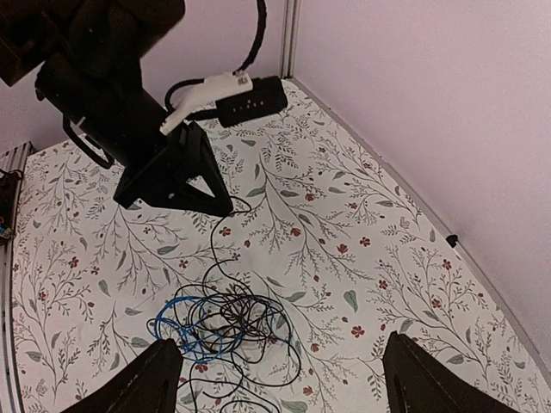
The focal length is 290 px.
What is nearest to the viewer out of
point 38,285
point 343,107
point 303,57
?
point 38,285

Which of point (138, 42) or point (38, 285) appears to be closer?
point (138, 42)

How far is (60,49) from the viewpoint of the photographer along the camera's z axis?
0.134m

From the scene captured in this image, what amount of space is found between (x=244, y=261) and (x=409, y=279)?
24.2 cm

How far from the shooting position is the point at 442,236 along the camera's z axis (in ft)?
1.504

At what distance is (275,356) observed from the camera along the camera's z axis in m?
0.321

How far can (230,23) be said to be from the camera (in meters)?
0.619

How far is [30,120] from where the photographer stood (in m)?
0.526

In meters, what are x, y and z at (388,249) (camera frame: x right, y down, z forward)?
(0.173, 0.071, 0.427)

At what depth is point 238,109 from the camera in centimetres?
20.2

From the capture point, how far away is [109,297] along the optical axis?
0.348 metres

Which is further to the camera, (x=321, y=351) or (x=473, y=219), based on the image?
(x=473, y=219)

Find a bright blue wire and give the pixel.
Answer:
(185, 327)

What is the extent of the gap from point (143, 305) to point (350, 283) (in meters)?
0.285

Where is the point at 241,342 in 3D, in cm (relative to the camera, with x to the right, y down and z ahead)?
(-4.3, 17.0, 33.0)

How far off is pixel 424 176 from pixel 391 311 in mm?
266

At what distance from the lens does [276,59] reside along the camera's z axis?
75.8 centimetres

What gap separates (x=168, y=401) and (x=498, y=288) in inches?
20.77
